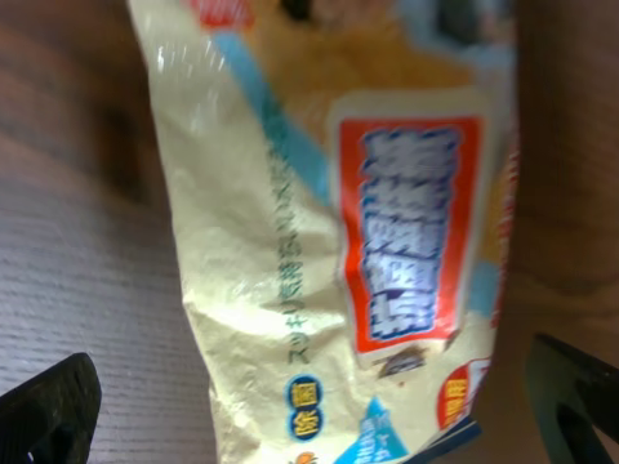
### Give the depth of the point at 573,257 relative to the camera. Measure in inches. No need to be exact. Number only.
9

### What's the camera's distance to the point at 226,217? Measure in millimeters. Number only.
116

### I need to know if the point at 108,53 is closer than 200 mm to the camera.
yes

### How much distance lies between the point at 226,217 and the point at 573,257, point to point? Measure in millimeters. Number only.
206

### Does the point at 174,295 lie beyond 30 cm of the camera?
no

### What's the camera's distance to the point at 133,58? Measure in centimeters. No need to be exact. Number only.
13

